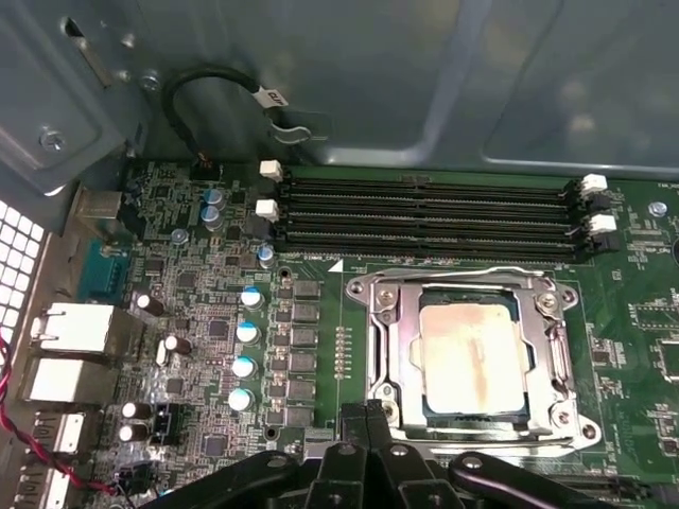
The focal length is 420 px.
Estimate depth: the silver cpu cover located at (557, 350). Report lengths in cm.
17.3 centimetres
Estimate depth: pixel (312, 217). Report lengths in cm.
19.4 centimetres
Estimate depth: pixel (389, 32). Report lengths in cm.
14.1 centimetres
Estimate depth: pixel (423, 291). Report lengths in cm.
18.3 centimetres
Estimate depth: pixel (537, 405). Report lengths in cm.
16.3 centimetres
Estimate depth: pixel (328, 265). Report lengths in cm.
18.9 centimetres
